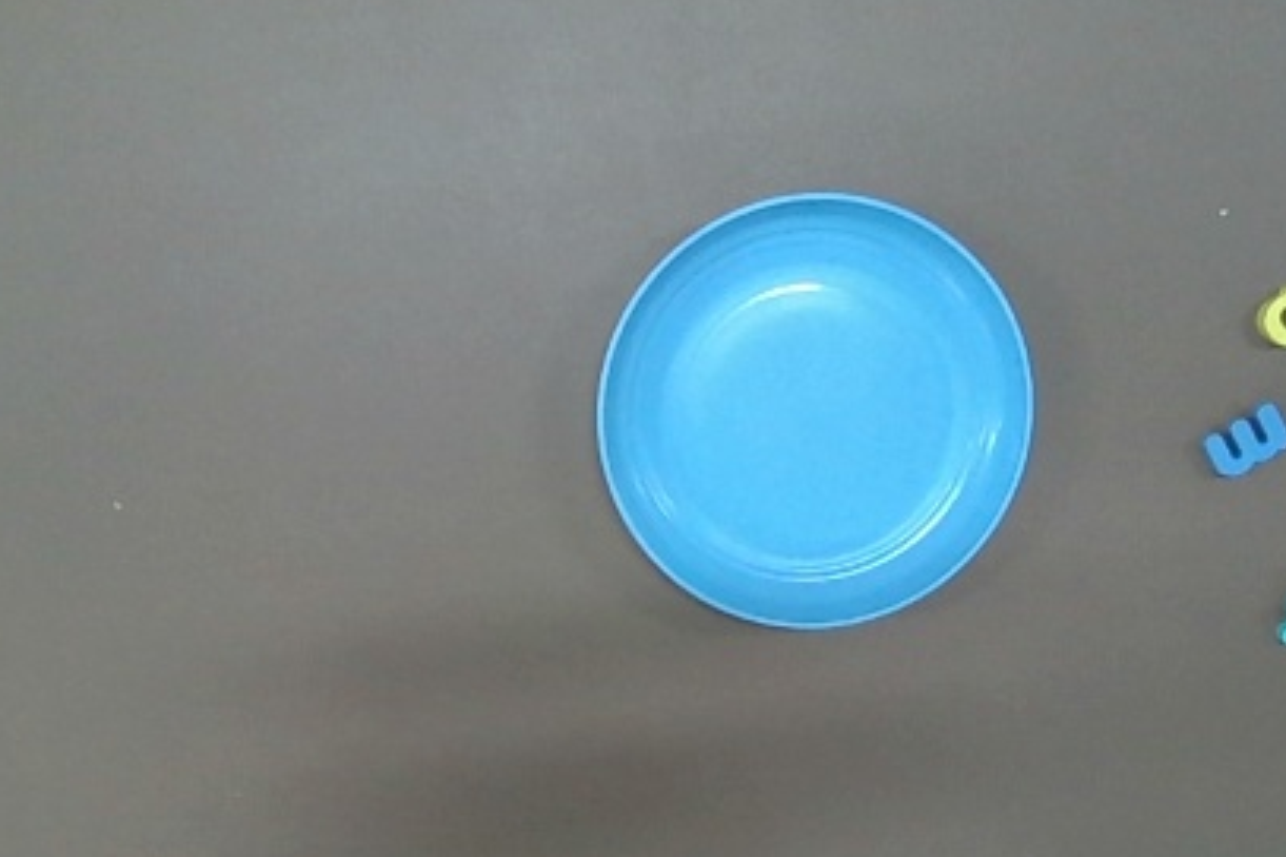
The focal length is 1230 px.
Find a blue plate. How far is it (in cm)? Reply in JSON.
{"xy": [819, 409], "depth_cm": 57.1}
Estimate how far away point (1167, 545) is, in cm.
58.6
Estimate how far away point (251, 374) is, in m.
0.580
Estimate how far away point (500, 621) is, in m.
0.598
